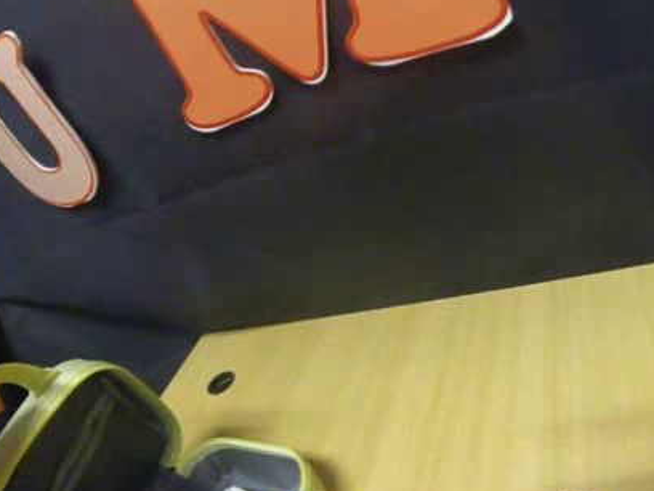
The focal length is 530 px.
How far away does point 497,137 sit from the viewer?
48.8 cm

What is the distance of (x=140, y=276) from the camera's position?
0.791 meters

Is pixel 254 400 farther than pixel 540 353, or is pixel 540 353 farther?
pixel 254 400

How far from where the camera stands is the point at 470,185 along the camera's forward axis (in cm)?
54.1

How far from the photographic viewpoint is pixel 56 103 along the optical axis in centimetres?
57.7

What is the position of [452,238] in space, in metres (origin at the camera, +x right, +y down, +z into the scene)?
(0.151, -0.011, 0.607)

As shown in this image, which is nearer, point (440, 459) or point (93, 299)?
point (440, 459)

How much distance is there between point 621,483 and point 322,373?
1.458 ft

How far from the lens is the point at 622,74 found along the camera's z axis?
15.70 inches

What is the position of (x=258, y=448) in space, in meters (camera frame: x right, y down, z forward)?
(-0.085, 0.256, 0.536)

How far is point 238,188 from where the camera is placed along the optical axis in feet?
2.038

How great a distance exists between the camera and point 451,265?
2.108ft

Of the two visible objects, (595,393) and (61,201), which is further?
(61,201)

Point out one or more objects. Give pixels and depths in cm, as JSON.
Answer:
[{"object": "small hard-shell suitcase", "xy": [95, 480], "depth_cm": 46.0}]

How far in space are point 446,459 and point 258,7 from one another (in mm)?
546

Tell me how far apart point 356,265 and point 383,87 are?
0.291 metres

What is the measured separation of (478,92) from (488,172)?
0.351ft

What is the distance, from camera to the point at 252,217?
0.653m
